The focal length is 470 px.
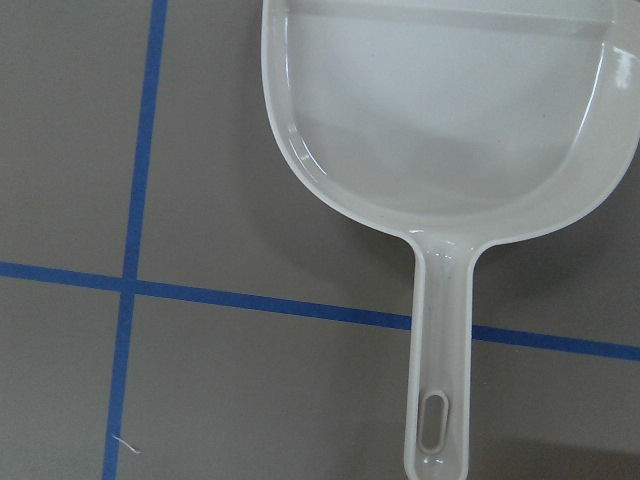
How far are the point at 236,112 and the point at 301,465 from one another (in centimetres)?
25.1

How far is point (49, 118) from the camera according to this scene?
0.314m

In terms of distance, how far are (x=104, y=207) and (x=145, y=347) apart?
0.332ft

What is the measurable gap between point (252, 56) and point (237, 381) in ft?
0.730

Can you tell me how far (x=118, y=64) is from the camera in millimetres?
310

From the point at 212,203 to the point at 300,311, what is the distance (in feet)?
0.314

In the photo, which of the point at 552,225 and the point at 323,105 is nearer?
the point at 552,225

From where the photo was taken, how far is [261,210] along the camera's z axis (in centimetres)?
31.7

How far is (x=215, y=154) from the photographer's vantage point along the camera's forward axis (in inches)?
12.36

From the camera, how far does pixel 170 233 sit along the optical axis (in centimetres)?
31.9

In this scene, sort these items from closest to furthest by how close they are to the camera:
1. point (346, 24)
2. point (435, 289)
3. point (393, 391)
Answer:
point (435, 289) → point (346, 24) → point (393, 391)

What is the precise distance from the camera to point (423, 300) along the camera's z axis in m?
0.249

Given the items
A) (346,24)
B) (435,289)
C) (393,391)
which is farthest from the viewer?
(393,391)

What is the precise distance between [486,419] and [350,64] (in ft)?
0.859

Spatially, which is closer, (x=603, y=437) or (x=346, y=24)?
(x=346, y=24)

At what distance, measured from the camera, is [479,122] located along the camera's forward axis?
0.310m

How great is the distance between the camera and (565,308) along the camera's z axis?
1.050ft

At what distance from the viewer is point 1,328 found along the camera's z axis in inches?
12.84

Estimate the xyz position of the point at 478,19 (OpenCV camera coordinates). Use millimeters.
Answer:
(103, -146, 304)

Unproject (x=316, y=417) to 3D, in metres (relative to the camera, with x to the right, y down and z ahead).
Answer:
(-0.003, 0.124, 0.329)

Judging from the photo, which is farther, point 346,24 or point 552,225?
point 346,24

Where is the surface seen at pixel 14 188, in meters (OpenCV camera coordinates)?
(-0.210, -0.037, 0.318)

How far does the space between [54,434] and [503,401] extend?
320 millimetres
